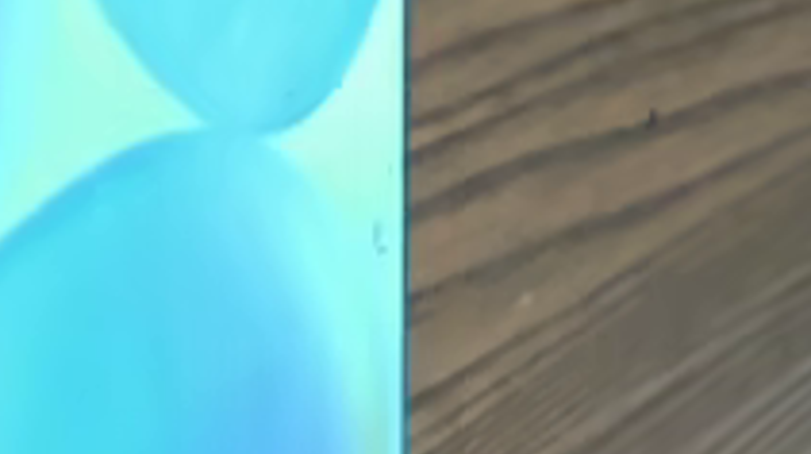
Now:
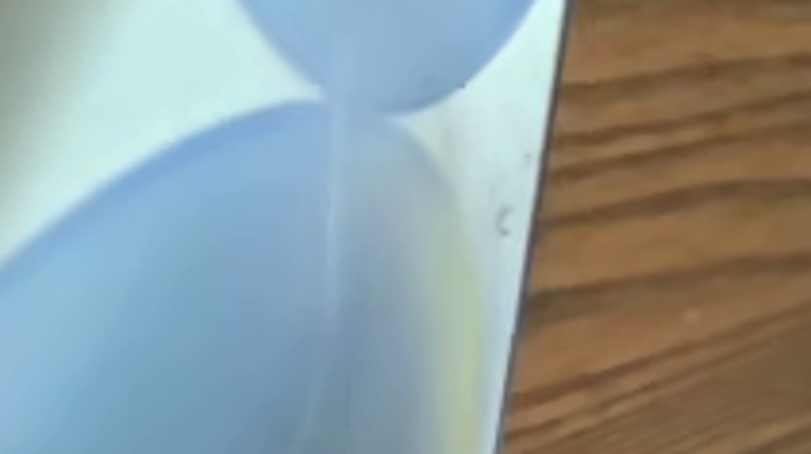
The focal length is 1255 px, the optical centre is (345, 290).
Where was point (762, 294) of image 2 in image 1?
[600, 257]
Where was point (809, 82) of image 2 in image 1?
[596, 28]
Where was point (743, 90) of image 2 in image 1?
[523, 54]
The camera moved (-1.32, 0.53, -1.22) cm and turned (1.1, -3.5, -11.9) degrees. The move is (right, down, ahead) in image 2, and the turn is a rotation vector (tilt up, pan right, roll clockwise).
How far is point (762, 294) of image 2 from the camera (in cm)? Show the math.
Same point in image 1: (600, 257)
Lens distortion: small
Corrected for the turn = (600, 257) rotated by (-1.1, 3.5, 11.9) degrees = (679, 343)
Parallax in x = 679 - 762 = -83 px
Pixels from centre = 679 - 345 = 334 px
Depth = (focal length × move right - pixels from centre × move ahead) / parallax = (1255 × (-1.32) - 334 × (-1.22)) / (-83) = (-1656.6 - (-407.48)) / (-83) = -1249.12 / (-83) = 15.0 cm
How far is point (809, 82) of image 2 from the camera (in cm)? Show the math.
Same point in image 1: (596, 28)
Lens distortion: small
Corrected for the turn = (596, 28) rotated by (-1.1, 3.5, 11.9) degrees = (722, 115)
Parallax in x = 722 - 809 = -87 px
Pixels from centre = 722 - 345 = 377 px
Depth = (focal length × move right - pixels from centre × move ahead) / parallax = (1255 × (-1.32) - 377 × (-1.22)) / (-87) = (-1656.6 - (-459.94)) / (-87) = -1196.66 / (-87) = 13.8 cm
